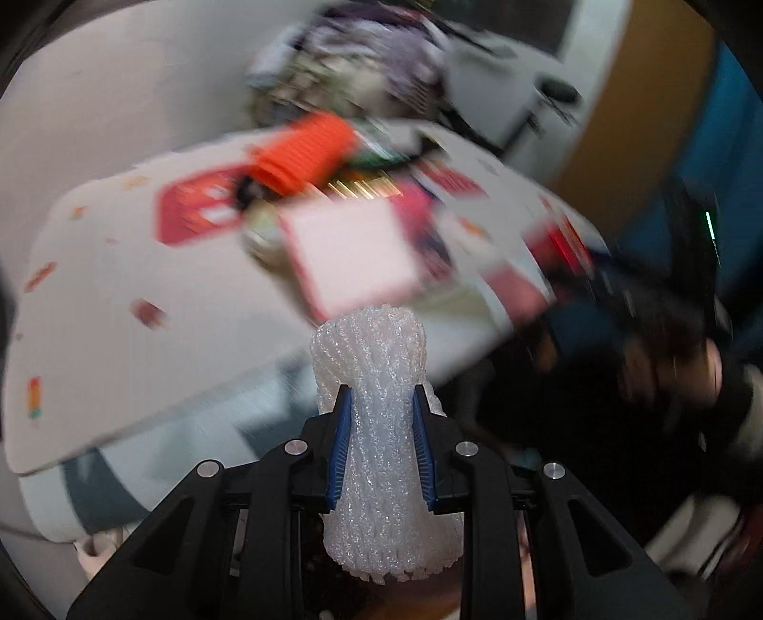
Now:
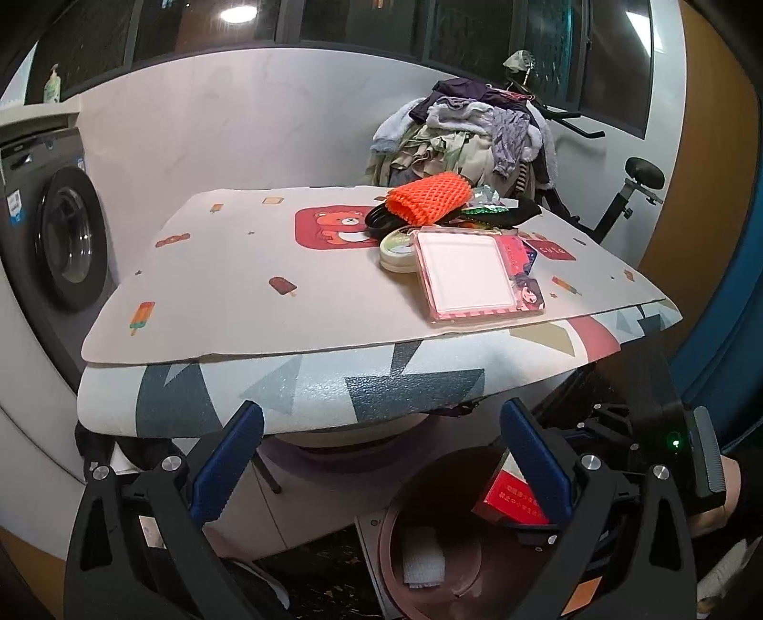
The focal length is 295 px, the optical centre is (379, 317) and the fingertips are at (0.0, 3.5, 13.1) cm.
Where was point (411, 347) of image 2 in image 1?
[296, 363]
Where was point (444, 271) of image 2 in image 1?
[326, 257]
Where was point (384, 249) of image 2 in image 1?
[254, 234]
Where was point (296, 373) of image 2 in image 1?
[191, 436]
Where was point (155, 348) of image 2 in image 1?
[59, 442]
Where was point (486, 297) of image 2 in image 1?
[380, 278]
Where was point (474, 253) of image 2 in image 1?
[360, 226]
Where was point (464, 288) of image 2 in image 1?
[352, 274]
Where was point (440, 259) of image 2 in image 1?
[319, 244]
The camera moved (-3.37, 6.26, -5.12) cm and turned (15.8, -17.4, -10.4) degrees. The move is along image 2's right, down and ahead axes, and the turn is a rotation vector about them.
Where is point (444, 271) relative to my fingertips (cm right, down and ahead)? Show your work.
Same point in image 1: (326, 257)
Lens distortion: small
Corrected for the turn = (326, 257) rotated by (-15.8, 17.4, 10.4) degrees = (421, 339)
Shift in y = 339 - 271 = 68 px
Pixels from centre = 339 - 317 = 22 px
Depth = (focal length · move down - pixels from centre · move ahead) / shift = (295 · 6.26 - 22 · (-5.12)) / 68 = (1846.7 - (-112.64)) / 68 = 1959.34 / 68 = 28.8 cm
Right of the camera ≈ 6.6 cm
Down from the camera ≈ -4.6 cm
Offset = (right, down, depth) - fingertips = (6.6, -4.6, 28.8) - (0.0, 3.5, 13.1) = (6.6, -8.1, 15.7) cm
Between the fingers? no
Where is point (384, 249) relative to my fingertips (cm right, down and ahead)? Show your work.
Same point in image 1: (254, 234)
Lens distortion: too large to triangulate
Depth by eye ≈ 33.4 cm
Right of the camera = (x - centre x) · depth / focal length = (384 - 379) · 33.4 / 295 = 0.6 cm
Down from the camera = (y - centre y) · depth / focal length = (249 - 317) · 33.4 / 295 = -7.7 cm
Offset = (right, down, depth) - fingertips = (0.6, -7.7, 33.4) - (0.0, 3.5, 13.1) = (0.6, -11.2, 20.3) cm
Between the fingers? no
